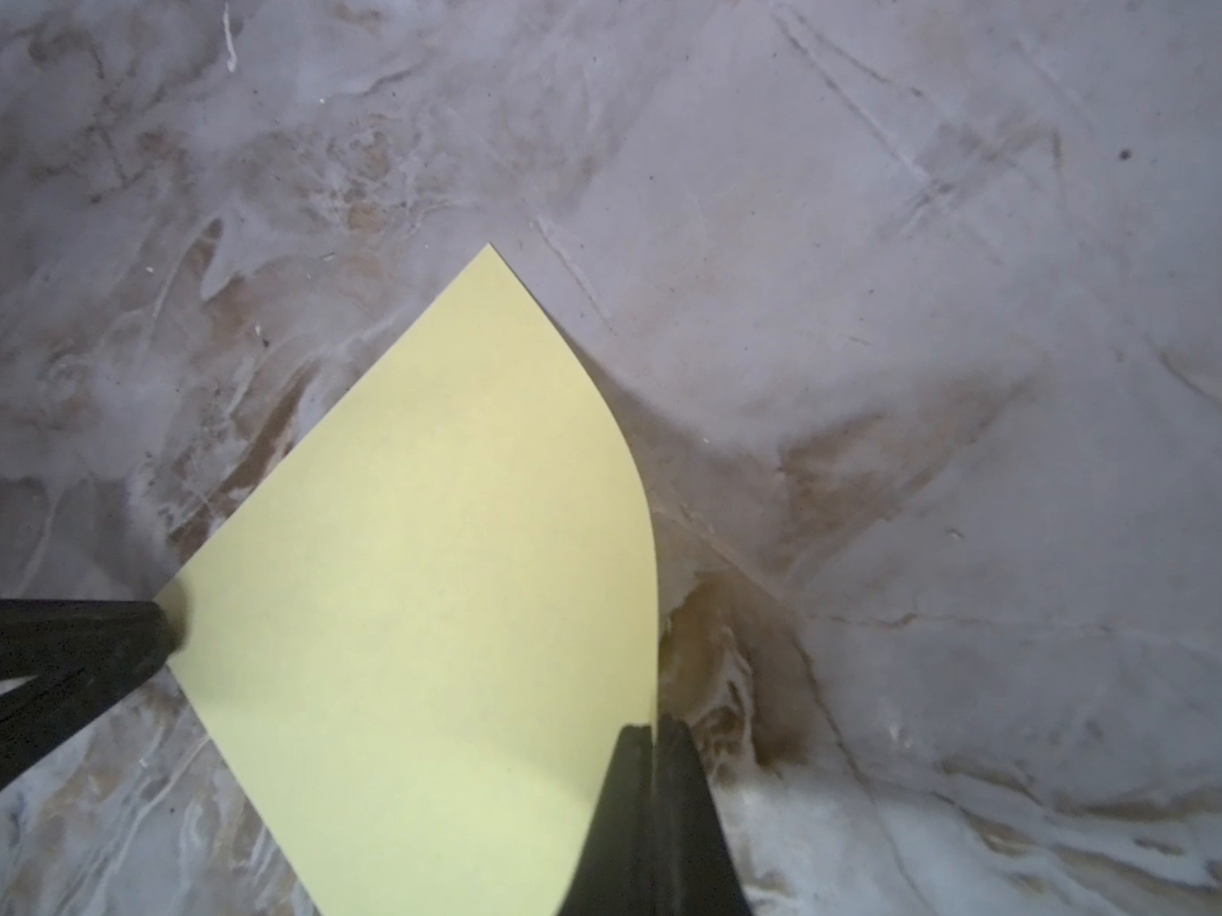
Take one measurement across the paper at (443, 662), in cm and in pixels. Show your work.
Actual size: about 13.8 cm
Edge pixels: (276, 839), (633, 463)
Size in the image = sqrt((633 - 276)^2 + (839 - 463)^2) = 518 px
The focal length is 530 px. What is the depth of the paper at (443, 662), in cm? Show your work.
Depth = focal length * actual size / size in the image = 530 * 13.8 / 518 = 14.1 cm
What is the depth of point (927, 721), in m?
0.115
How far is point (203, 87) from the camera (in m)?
0.148
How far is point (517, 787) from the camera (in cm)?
12.8
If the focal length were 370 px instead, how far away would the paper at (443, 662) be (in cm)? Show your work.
Depth = focal length * actual size / size in the image = 370 * 13.8 / 518 = 9.9 cm
